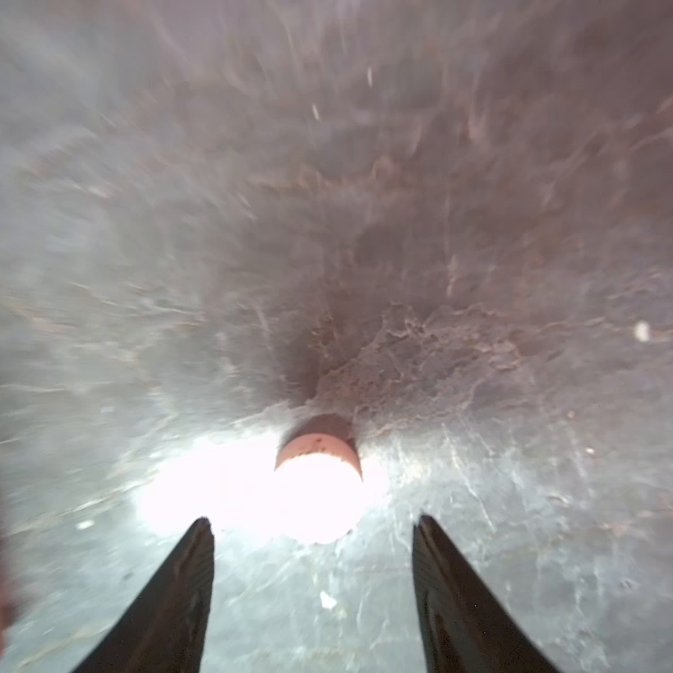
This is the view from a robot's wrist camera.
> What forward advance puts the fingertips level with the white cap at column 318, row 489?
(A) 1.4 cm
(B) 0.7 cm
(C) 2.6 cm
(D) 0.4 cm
(C) 2.6 cm
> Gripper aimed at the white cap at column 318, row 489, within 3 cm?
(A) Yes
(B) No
(A) Yes
